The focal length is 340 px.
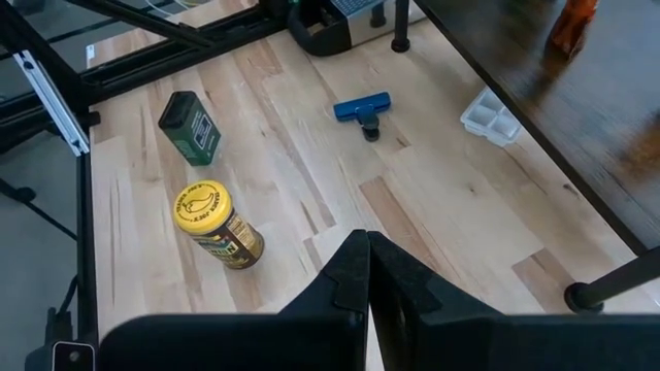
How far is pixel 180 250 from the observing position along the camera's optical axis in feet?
1.26

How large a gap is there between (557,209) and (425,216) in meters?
0.14

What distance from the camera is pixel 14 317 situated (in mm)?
1156

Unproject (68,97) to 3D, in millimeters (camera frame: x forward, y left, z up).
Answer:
(517, 420, 141)

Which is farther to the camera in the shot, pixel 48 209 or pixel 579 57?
pixel 48 209

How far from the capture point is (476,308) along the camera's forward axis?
0.06 meters

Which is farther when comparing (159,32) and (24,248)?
(24,248)

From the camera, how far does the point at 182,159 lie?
1.507 feet

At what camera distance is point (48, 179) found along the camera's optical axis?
4.848 ft

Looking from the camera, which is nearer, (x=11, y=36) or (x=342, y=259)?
(x=342, y=259)

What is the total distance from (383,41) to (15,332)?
4.905 feet

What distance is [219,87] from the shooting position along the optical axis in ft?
1.75

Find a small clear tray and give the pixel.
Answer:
[493,116]

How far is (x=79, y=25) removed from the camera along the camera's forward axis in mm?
2230

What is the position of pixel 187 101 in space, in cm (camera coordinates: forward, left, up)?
(39.7, 17.9, 10.2)

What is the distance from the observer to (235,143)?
0.46m

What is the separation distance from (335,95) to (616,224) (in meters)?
0.36

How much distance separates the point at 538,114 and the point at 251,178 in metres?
0.32
